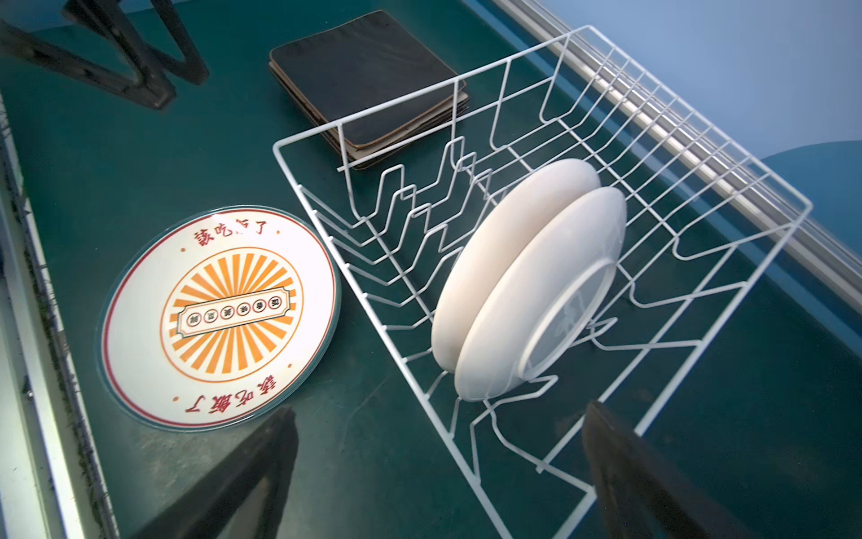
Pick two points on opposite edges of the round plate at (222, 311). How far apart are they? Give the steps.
Physical size ~ 19.9 cm
Edge pixels: (171, 229), (264, 409)
Size in the image = sqrt((264 - 171)**2 + (409 - 229)**2) = 203 px
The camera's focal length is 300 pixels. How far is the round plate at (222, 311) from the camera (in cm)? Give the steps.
Depth = focal length * physical size / size in the image = 300 * 19.9 / 203 = 29.4 cm
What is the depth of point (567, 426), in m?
0.306
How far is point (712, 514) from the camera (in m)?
0.054
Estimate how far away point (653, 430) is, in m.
0.316
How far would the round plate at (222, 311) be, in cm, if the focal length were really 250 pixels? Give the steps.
Depth = focal length * physical size / size in the image = 250 * 19.9 / 203 = 24.5 cm
